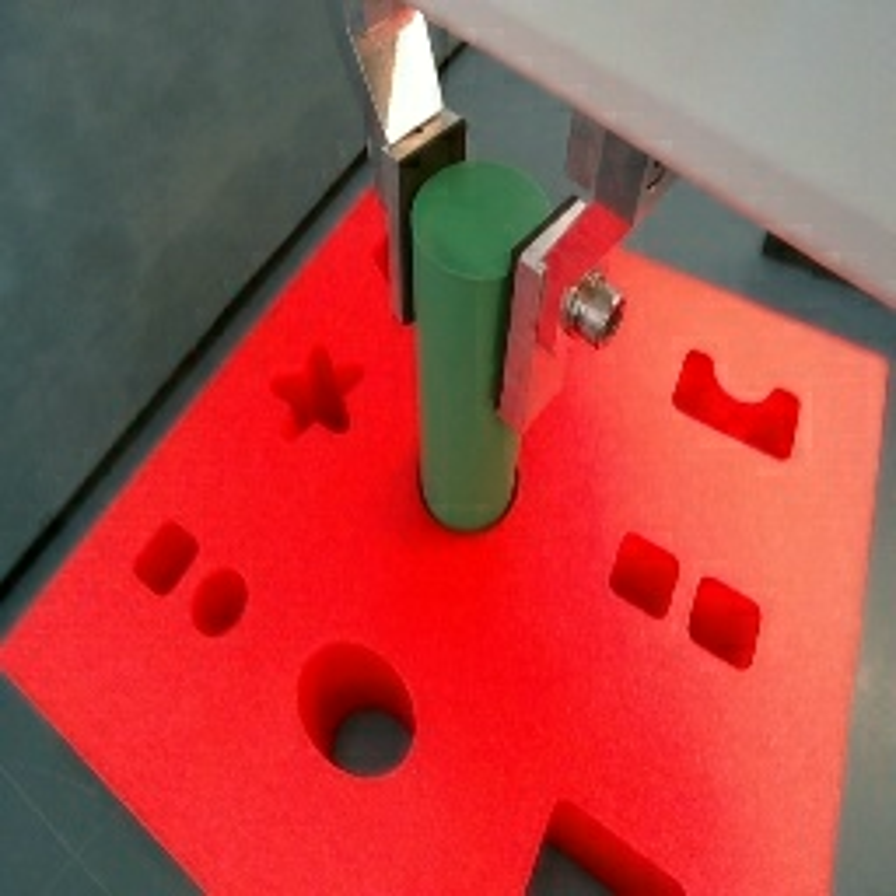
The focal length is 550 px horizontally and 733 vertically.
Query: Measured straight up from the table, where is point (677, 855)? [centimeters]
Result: 5.1 cm
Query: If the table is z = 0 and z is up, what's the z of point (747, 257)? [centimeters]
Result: 0.0 cm
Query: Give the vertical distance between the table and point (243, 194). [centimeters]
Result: 2.9 cm
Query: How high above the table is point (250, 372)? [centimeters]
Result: 5.0 cm
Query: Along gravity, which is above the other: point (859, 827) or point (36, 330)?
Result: point (36, 330)
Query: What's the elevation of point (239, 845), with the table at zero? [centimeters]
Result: 5.1 cm
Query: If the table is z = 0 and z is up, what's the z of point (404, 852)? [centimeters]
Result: 5.1 cm
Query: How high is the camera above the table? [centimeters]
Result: 20.9 cm
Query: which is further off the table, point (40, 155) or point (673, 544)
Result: point (40, 155)
